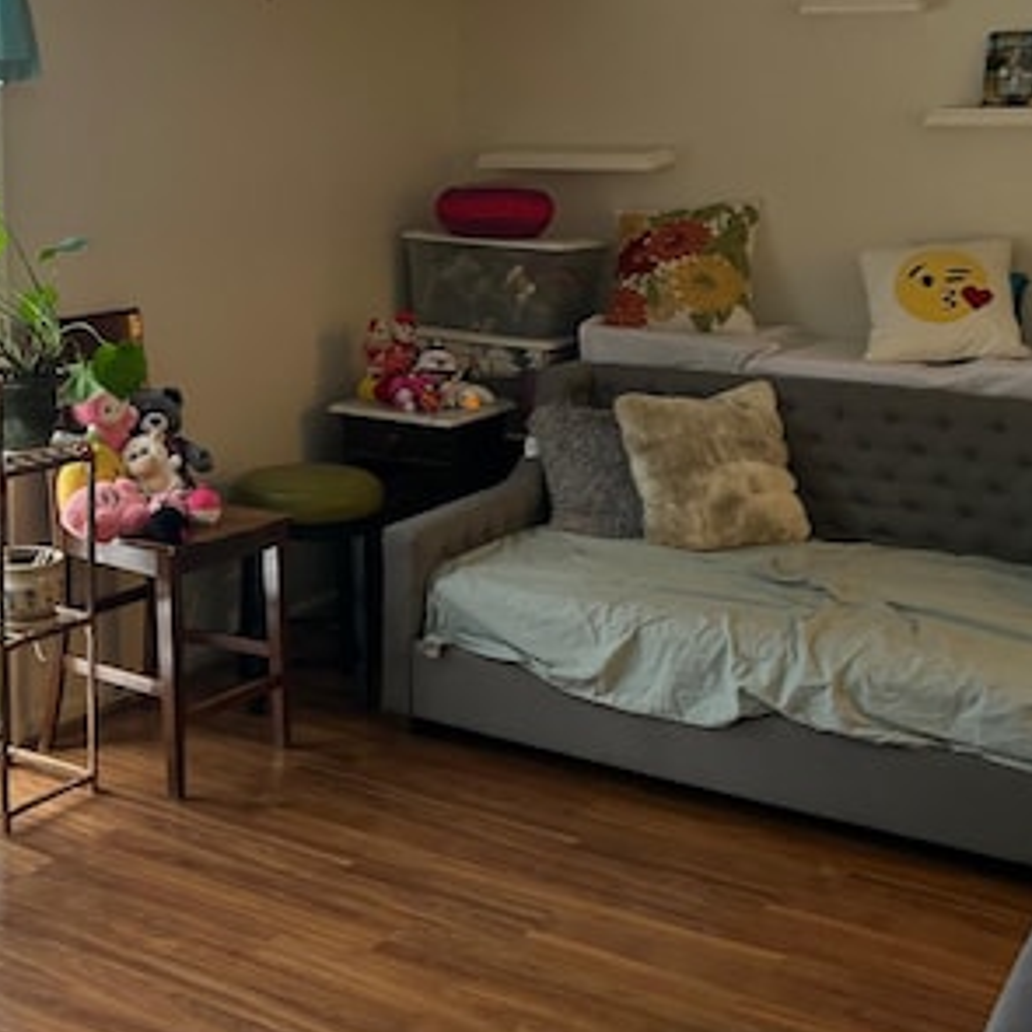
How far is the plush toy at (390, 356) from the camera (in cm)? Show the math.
Opposite edges: (396, 315), (396, 407)
Physical size: about 28.7 cm
Size in pixels = 407 - 315 = 92 px
Focal length: about 1630 px
Depth = focal length * physical size / size in pixels = 1630 * 28.7 / 92 = 508.5 cm
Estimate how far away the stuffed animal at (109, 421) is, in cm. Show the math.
Opposite edges: (72, 406), (134, 435)
Physical size: about 16.4 cm
Size in pixels = sqrt((134 - 72)^2 + (435 - 406)^2) = 68 px
Depth = focal length * physical size / size in pixels = 1630 * 16.4 / 68 = 393.1 cm
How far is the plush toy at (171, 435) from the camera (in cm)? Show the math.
Opposite edges: (156, 388), (201, 481)
Physical size: about 26.2 cm
Size in pixels = sqrt((201 - 156)^2 + (481 - 388)^2) = 103 px
Depth = focal length * physical size / size in pixels = 1630 * 26.2 / 103 = 414.6 cm
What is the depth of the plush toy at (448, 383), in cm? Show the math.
Opposite edges: (422, 348), (481, 410)
Physical size: about 26.2 cm
Size in pixels = sqrt((481 - 422)^2 + (410 - 348)^2) = 86 px
Depth = focal length * physical size / size in pixels = 1630 * 26.2 / 86 = 496.6 cm
